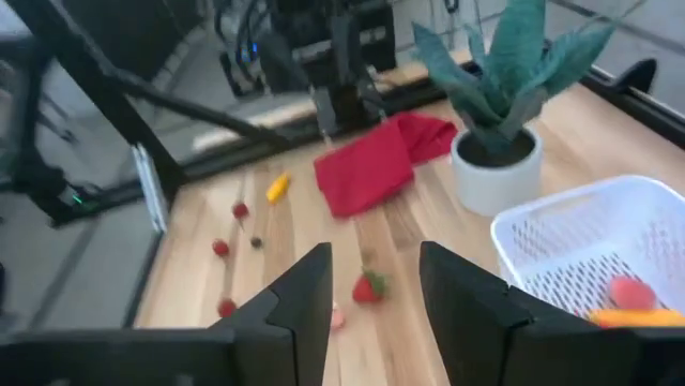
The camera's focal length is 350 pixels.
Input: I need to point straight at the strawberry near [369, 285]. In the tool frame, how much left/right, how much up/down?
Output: Go 1.7 centimeters to the right and 17.0 centimeters down.
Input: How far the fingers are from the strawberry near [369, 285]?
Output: That's about 28.2 centimeters.
